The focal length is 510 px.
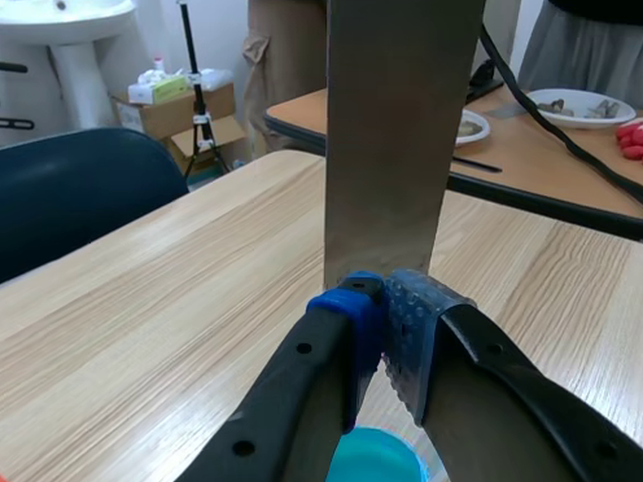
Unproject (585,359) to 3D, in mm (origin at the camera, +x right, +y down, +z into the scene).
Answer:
(207, 93, 383)

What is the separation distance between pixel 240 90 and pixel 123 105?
56.1cm

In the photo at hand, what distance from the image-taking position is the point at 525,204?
614 millimetres

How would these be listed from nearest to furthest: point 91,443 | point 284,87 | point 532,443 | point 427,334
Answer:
point 532,443, point 427,334, point 91,443, point 284,87

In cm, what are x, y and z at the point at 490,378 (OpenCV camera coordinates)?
(2.8, 2.3, 8.3)

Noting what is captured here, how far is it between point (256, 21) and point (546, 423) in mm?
1304

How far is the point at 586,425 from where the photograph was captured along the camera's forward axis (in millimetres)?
69

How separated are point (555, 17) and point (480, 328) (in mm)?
1171

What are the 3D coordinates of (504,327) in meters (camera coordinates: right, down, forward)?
(0.154, 0.073, 0.418)

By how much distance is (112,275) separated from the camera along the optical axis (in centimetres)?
49.9

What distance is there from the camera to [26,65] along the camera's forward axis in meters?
2.23

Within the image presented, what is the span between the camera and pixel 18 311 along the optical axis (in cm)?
45.4

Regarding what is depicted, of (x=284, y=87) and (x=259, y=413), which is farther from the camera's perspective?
(x=284, y=87)

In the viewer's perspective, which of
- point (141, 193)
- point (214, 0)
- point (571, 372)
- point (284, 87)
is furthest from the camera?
point (214, 0)

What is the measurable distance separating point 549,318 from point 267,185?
1.239ft

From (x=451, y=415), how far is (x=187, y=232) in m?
0.50

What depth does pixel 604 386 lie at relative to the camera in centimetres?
36.0

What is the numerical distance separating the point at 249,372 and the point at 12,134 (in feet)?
7.54

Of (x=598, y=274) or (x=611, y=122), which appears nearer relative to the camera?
(x=598, y=274)

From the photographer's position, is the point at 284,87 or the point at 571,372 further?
the point at 284,87

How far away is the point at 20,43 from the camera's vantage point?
218.7cm

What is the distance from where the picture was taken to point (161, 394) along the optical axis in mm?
368

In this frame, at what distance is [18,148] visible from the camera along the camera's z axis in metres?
0.58
